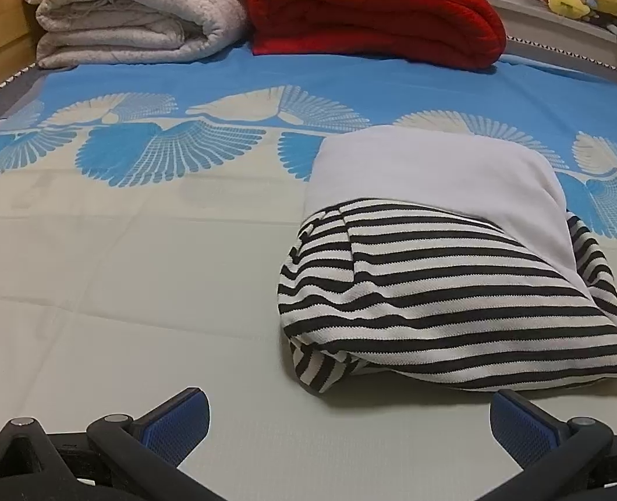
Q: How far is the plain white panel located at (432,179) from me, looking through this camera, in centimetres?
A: 34.4 centimetres.
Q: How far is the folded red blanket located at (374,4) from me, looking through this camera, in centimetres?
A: 78.5 centimetres.
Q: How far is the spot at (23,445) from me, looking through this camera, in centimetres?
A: 7.7 centimetres.
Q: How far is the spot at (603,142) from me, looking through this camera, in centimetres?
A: 63.9 centimetres.
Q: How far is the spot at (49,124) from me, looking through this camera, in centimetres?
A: 62.6 centimetres.
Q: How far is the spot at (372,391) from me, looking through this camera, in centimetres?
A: 27.7 centimetres.
